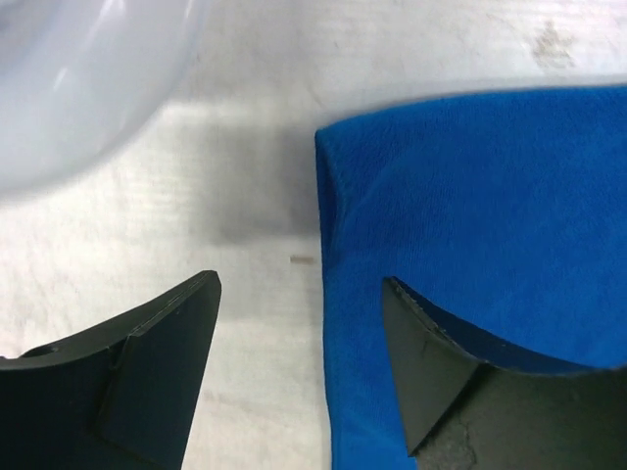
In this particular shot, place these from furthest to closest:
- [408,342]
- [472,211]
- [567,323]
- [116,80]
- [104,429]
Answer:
[567,323], [472,211], [116,80], [408,342], [104,429]

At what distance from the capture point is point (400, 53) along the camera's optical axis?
140 mm

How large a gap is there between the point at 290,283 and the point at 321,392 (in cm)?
8.0

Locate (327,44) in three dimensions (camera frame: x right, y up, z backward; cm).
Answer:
(0.6, 7.0, -13.7)

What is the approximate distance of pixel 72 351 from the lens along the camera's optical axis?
0.241 feet

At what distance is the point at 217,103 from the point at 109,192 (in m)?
0.059

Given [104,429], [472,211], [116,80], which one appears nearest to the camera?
[104,429]

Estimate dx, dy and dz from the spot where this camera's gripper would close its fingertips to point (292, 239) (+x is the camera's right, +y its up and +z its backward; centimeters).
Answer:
(-0.4, 1.7, -2.5)

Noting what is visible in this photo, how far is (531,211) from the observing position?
0.572 ft

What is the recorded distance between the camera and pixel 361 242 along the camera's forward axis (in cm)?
17.7

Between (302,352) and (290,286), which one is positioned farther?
(302,352)

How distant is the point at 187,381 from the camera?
115 millimetres

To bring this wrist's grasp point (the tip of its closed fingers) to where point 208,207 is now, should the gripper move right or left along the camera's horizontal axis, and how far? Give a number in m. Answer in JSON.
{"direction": "left", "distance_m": 0.039}

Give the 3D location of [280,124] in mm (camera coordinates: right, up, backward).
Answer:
(-12, 45, -150)

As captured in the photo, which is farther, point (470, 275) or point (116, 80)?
point (470, 275)

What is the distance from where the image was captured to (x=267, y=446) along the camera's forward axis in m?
0.245

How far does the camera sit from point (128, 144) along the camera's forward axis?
0.490ft

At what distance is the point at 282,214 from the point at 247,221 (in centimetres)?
1.6

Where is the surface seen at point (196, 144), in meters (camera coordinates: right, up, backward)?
(-0.045, 0.037, -0.151)

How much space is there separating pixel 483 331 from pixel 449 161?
9.0 cm

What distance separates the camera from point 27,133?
0.144m

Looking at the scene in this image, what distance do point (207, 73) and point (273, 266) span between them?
86 millimetres

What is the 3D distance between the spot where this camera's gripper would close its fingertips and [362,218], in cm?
4.4

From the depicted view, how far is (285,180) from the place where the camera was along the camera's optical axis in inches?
6.34

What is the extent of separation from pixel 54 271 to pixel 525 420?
19.1cm

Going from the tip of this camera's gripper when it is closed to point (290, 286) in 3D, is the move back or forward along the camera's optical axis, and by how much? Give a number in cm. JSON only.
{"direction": "forward", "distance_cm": 3.8}

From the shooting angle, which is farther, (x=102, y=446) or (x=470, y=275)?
(x=470, y=275)
